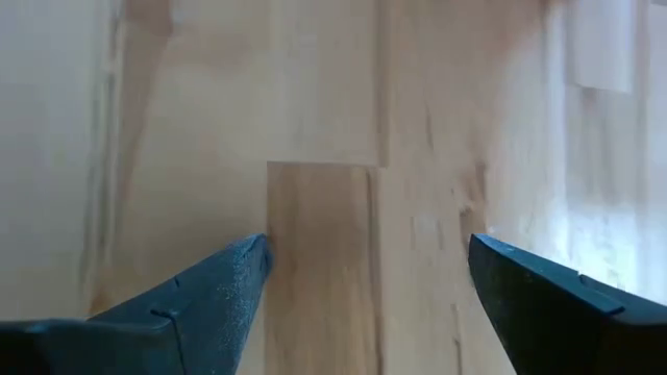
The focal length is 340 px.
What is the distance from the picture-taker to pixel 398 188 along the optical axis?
12.4 cm

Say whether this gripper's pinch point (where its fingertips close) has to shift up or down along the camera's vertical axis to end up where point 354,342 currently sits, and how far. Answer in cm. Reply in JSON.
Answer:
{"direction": "down", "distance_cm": 3.4}

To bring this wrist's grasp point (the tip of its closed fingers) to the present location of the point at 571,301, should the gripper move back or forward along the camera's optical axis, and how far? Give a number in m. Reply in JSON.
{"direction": "back", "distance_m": 0.044}

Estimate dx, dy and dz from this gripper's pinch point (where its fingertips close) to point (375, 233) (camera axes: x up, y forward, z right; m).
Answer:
(0.002, 0.011, 0.002)

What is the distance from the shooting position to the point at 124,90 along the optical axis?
0.099 metres

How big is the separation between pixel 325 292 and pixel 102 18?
0.357 feet

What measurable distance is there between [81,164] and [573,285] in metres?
0.128

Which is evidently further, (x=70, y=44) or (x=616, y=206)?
(x=616, y=206)

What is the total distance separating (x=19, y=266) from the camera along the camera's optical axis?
9.0 cm

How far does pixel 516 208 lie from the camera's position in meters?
0.140

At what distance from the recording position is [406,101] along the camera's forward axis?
127mm

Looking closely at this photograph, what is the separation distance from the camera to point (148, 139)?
10.1 cm

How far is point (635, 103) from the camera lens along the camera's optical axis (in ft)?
0.547

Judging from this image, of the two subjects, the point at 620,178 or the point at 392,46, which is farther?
the point at 620,178

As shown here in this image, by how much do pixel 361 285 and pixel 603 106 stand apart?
5.75 inches

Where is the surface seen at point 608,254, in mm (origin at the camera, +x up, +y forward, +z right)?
(-31, 154, 124)

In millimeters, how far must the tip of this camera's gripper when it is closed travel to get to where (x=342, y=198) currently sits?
20

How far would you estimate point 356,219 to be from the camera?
0.389ft

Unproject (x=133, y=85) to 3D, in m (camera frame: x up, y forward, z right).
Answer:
(0.031, 0.100, -0.062)

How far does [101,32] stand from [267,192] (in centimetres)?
6.8

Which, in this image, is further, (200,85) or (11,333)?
(200,85)

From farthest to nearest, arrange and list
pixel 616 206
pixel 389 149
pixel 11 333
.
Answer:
pixel 616 206
pixel 389 149
pixel 11 333

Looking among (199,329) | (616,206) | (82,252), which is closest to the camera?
(199,329)

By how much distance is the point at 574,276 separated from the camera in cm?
7.4

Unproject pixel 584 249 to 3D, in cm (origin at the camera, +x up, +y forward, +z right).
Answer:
(-2.7, 15.0, 11.0)

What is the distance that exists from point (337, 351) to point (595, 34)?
186mm

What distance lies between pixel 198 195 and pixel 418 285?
8.2 cm
